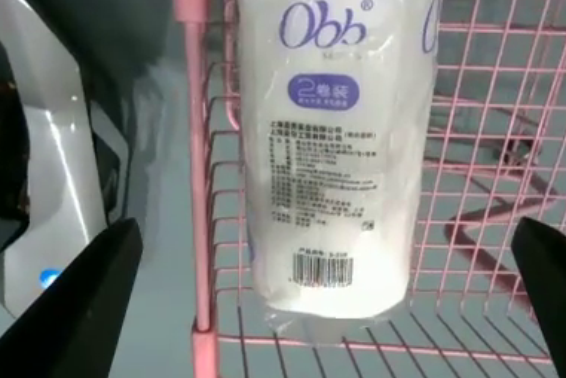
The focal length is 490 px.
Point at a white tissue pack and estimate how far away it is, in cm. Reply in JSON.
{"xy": [336, 39], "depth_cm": 16.7}
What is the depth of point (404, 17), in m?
0.166
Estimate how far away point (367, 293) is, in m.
0.222
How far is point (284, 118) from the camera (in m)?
0.186
